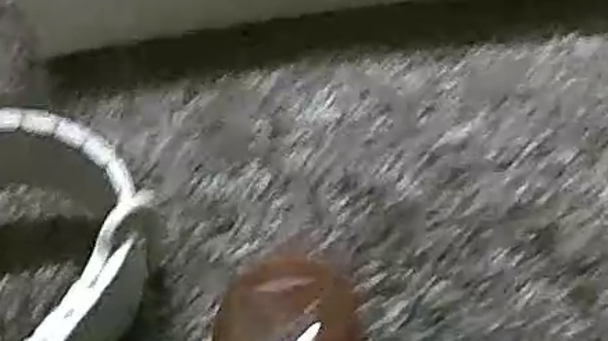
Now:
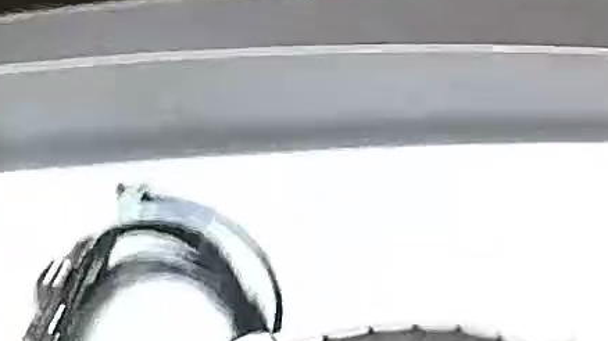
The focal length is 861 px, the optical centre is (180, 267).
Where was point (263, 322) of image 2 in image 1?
out of view
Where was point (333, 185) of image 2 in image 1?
out of view
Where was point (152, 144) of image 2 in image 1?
out of view
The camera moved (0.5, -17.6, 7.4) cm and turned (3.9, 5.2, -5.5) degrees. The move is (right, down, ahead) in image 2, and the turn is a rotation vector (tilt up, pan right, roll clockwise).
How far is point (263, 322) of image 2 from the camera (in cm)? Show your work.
Match in image 1: out of view, so can't triangulate
Depth by eye ~ 23.2 cm
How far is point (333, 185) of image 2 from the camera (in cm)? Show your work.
Match in image 1: out of view, so can't triangulate
Depth by eye ~ 27.7 cm
